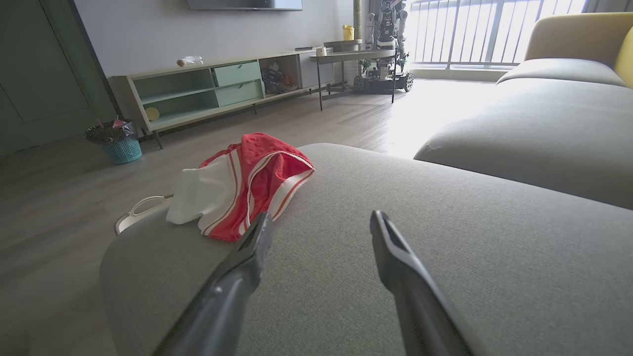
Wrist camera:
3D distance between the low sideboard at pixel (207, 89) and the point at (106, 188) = 3.5 ft
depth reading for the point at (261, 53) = 8.4 ft
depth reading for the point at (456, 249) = 0.8 ft
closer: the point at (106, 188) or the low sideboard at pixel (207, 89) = the point at (106, 188)
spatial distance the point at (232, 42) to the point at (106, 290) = 8.3 ft
